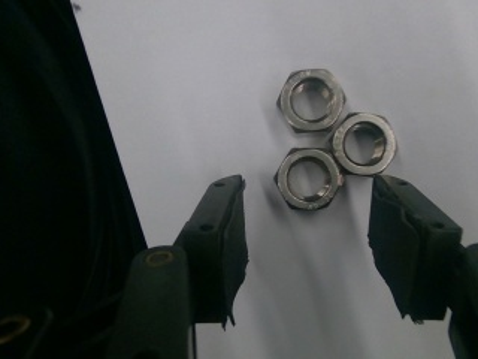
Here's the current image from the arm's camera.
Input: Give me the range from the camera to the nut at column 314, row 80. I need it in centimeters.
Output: About 11.0 centimeters.
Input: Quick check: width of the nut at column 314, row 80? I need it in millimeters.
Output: About 21 millimeters.
